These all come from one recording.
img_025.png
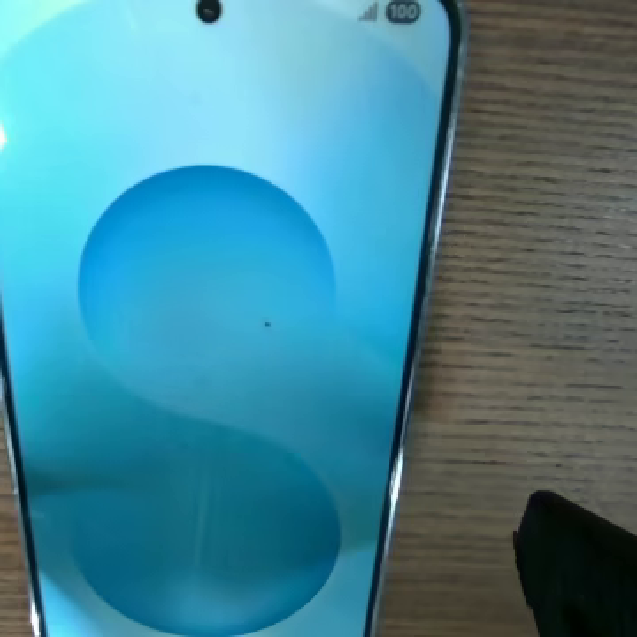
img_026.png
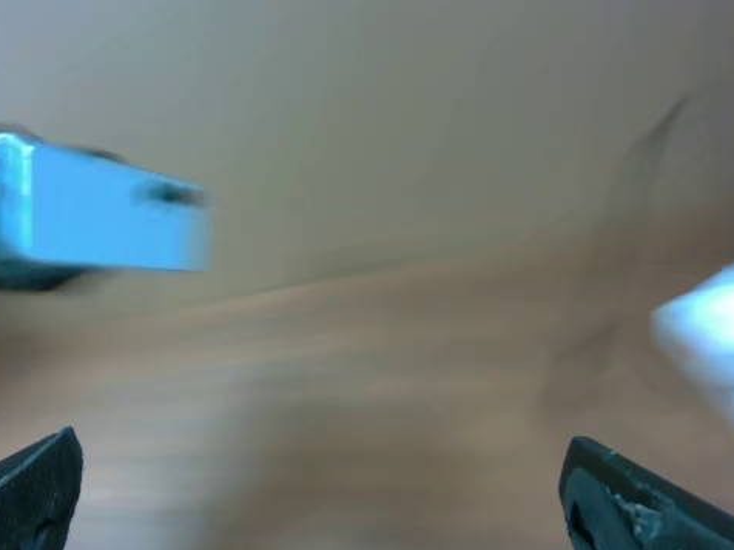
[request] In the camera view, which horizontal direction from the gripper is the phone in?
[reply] left
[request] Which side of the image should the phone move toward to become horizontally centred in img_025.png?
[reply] right
